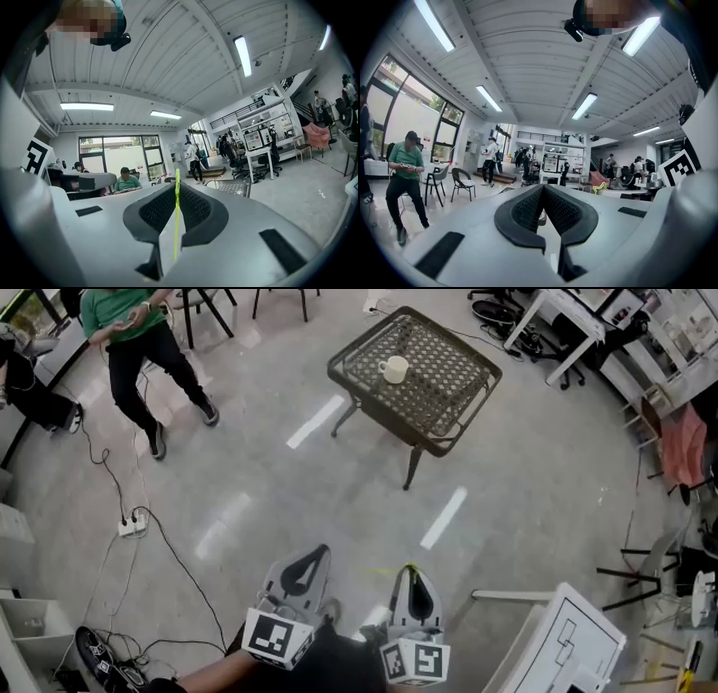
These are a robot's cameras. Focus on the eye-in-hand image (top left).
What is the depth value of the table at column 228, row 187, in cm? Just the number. 88.5
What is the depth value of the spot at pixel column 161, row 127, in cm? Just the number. 419.8
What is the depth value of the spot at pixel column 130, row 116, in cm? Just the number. 255.8
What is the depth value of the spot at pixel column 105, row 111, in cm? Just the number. 184.4
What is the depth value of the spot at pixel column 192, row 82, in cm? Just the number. 187.8
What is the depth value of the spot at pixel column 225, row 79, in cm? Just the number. 191.8
